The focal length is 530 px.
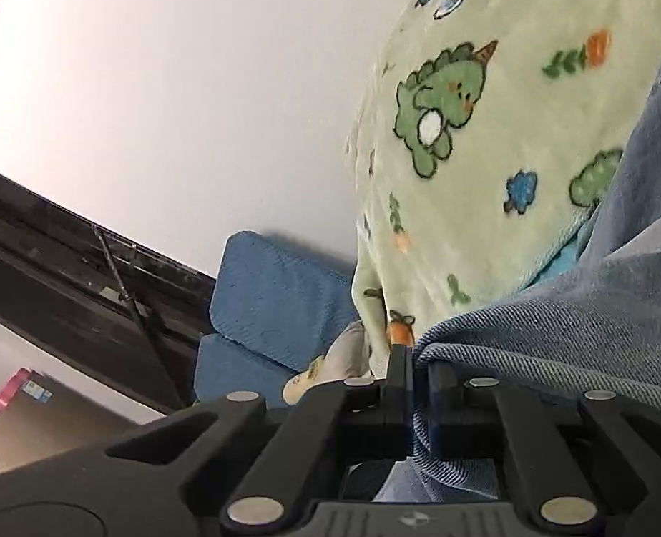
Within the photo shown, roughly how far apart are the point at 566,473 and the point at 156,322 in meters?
1.875

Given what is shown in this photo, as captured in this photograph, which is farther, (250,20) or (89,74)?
(89,74)

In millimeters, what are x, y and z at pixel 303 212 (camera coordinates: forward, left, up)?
(1326, 68, 139)

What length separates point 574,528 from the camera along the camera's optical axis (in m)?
0.051

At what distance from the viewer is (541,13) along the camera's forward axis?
0.491 m

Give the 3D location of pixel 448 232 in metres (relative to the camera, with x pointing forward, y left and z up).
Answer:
(0.614, -0.138, 0.042)

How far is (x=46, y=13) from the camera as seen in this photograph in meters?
1.192

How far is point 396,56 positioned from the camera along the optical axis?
0.777 m

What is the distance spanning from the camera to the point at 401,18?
98.9 centimetres

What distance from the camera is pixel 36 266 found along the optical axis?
184.1 cm

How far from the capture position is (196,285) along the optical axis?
1662 millimetres

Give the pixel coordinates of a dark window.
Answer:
(59, 262)

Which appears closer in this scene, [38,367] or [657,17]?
[657,17]

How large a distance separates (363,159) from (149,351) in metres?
1.340

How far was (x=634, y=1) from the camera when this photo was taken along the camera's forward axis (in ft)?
1.188

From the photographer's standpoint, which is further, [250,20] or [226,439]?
[250,20]

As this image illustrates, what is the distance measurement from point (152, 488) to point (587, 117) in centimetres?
47.5

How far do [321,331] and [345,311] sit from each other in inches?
3.59
